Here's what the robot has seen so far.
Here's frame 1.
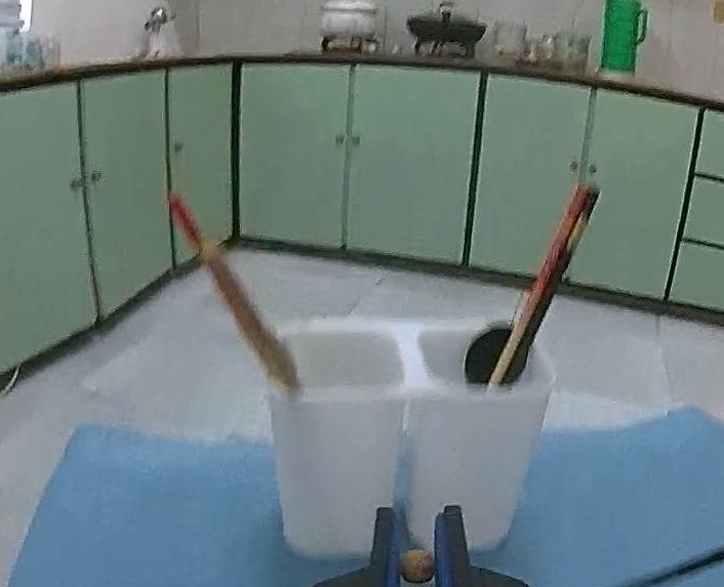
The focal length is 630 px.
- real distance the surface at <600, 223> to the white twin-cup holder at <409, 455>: 6 ft
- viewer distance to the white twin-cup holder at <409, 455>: 1 ft
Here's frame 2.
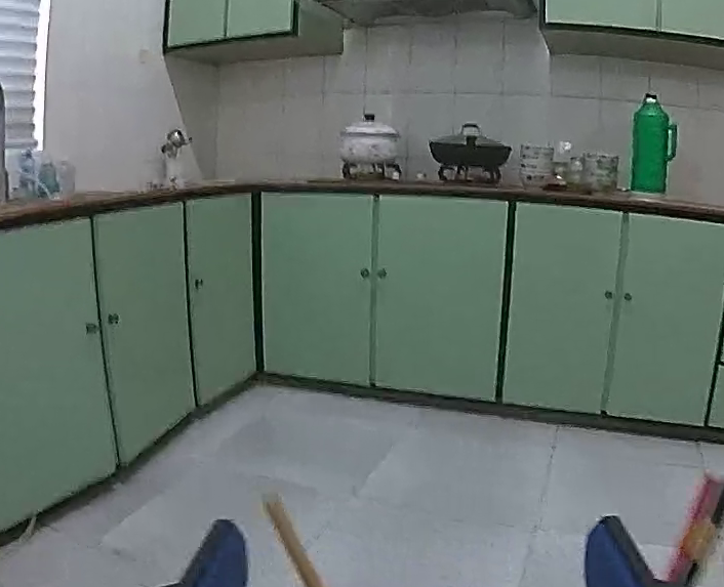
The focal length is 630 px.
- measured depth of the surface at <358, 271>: 7 ft
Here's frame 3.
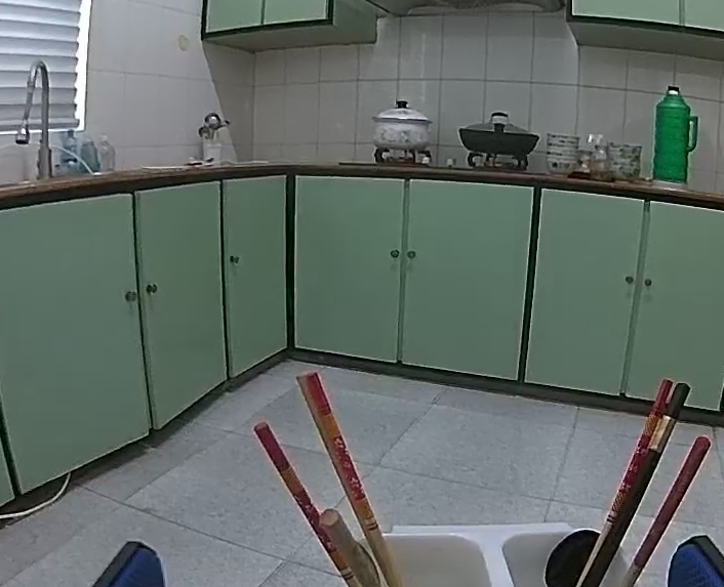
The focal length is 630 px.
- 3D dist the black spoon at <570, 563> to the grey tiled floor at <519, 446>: 5 ft
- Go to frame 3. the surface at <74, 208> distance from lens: 5 ft
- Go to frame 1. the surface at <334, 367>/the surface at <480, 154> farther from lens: The surface at <480, 154>
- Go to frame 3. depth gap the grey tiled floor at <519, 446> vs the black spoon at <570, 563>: 5 ft
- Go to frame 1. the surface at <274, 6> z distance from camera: 9 ft
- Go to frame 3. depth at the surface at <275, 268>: 8 ft
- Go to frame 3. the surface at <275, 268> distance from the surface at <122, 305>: 3 ft
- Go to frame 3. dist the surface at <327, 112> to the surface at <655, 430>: 9 ft
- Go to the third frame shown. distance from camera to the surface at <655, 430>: 1 ft
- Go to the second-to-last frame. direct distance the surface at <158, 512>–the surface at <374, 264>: 4 ft
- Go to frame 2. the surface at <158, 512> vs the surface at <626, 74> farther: The surface at <626, 74>
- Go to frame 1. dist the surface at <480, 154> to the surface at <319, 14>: 4 ft
